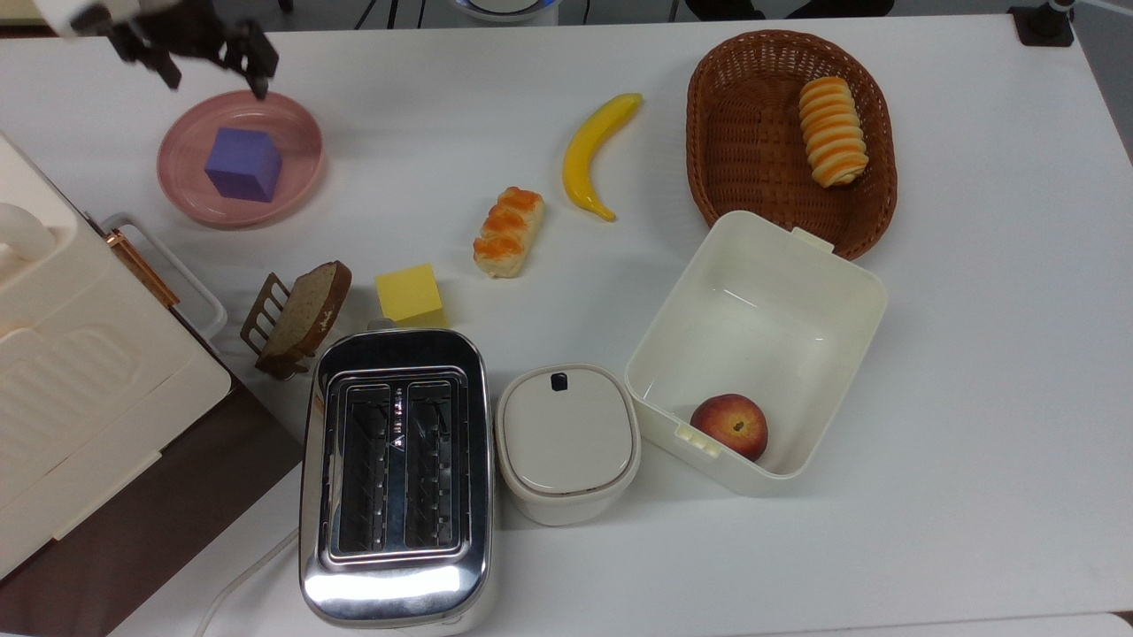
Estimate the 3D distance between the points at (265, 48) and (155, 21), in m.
0.11
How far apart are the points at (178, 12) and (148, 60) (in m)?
0.12
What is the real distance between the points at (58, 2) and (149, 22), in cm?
7.0
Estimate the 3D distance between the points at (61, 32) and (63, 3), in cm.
2.3
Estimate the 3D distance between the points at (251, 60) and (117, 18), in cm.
12.1
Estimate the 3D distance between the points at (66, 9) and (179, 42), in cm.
9.7
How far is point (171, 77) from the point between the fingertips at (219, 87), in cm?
4.5
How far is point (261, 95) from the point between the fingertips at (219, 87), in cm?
5.0
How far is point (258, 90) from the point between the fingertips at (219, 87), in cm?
5.1
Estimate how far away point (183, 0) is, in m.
0.67
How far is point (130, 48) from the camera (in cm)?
76.1
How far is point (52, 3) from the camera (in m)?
0.61
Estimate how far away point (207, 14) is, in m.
0.71
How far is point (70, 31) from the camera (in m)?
0.63
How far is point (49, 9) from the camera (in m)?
0.61
